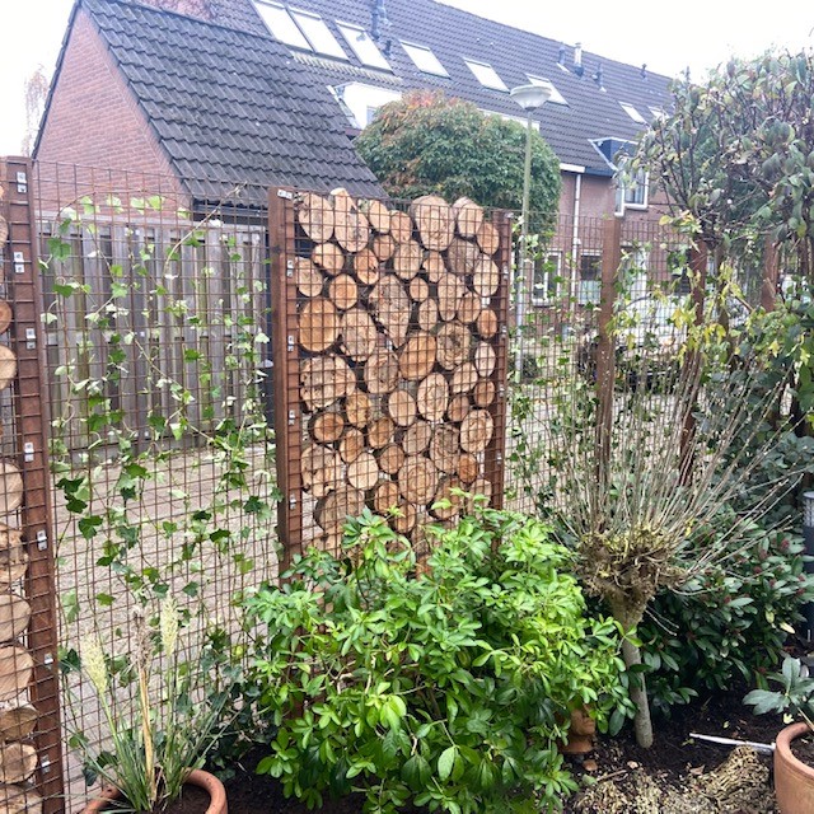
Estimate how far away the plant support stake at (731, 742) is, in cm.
314.4
